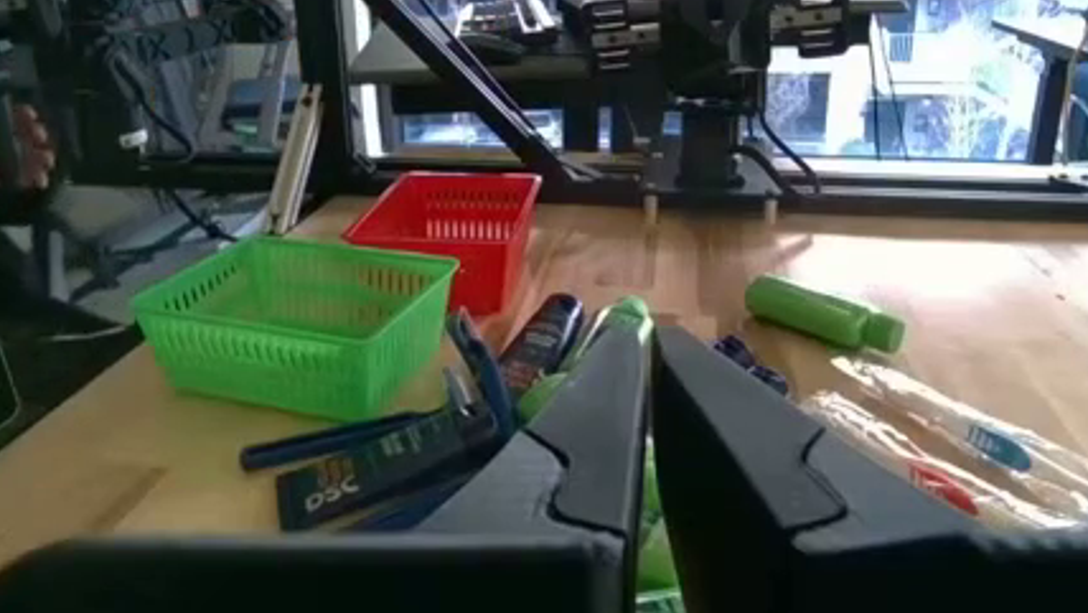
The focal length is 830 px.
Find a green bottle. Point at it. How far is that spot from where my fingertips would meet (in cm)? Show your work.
Where the fingertips would meet: at (659, 352), depth ≈ 10.9 cm
Green bottle: at (835, 319), depth ≈ 50.5 cm
Forward = object depth - fingertip depth = 50.5 - 10.9 = 39.6 cm
Right of the fingertips ≈ 14.6 cm
Down from the fingertips ≈ 4.7 cm
Straight-line distance = sqrt(forward^2 + right^2 + down^2) = sqrt(39.6^2 + 14.6^2 + 4.7^2) = 42.5 cm
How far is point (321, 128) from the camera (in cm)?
76.9
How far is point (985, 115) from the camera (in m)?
3.47
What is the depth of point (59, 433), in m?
0.42
